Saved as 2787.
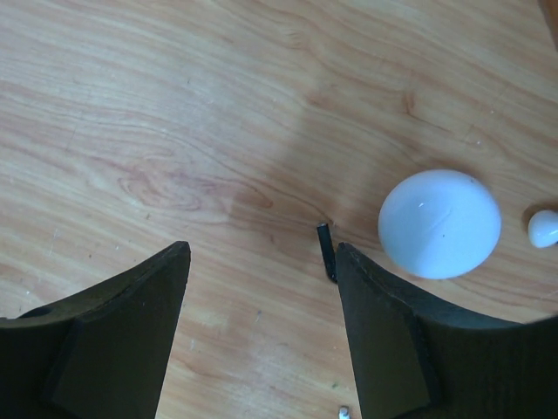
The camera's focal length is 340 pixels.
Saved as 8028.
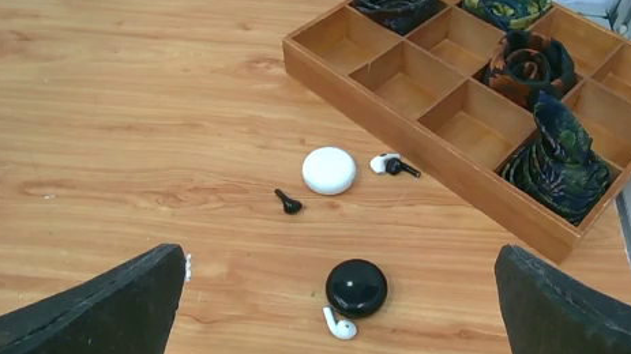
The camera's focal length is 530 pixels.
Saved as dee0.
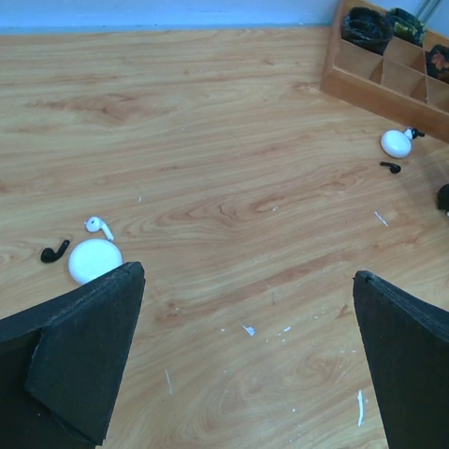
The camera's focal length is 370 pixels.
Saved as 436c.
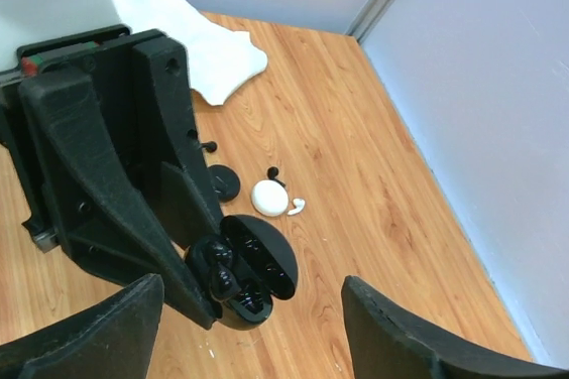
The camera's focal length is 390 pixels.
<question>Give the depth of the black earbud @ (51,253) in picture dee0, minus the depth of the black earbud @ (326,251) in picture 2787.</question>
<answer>7.1 inches</answer>
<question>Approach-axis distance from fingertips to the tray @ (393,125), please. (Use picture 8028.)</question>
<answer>11.4 inches</answer>
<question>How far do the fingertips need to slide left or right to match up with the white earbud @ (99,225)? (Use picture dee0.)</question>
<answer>left: 6.2 inches</answer>
